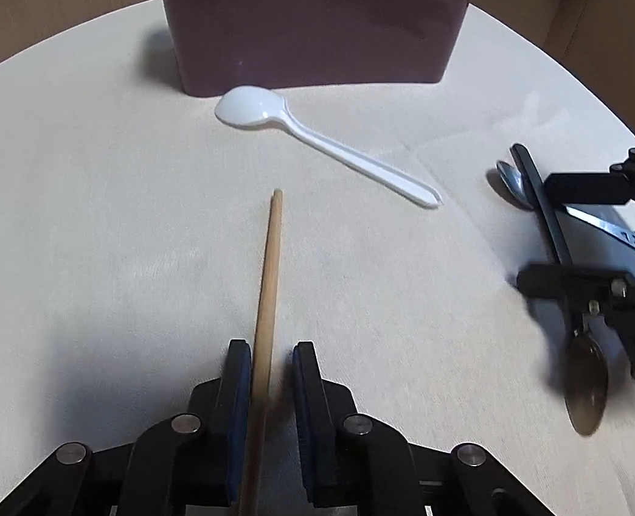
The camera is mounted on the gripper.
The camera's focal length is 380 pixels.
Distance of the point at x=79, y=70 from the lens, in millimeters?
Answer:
210 millimeters, roughly.
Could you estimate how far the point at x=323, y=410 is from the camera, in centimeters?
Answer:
I'd say 8.7 centimeters.
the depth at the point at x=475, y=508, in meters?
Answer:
0.054 meters, roughly.
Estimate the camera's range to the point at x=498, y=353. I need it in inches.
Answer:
5.5 inches, roughly.
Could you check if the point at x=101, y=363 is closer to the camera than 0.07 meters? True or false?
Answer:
False
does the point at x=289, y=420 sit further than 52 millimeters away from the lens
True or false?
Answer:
True
